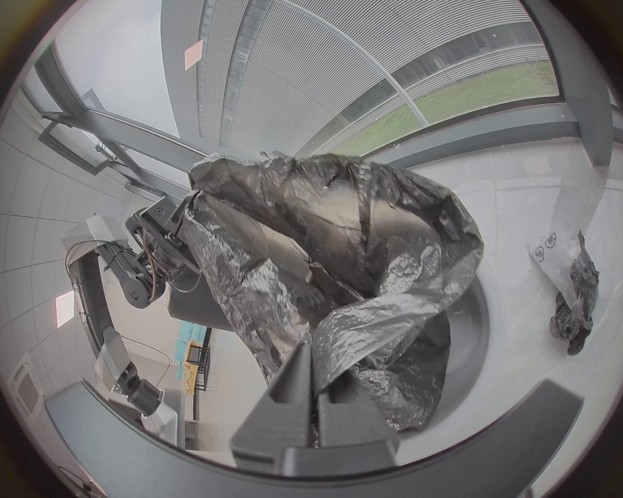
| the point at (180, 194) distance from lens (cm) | 195.0 |
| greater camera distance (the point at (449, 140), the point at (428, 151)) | point at (428, 151) |
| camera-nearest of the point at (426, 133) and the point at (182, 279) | point at (182, 279) |
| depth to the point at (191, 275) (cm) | 31.3 |
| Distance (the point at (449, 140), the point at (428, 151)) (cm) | 6.6 |
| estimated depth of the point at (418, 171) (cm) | 41.3 |
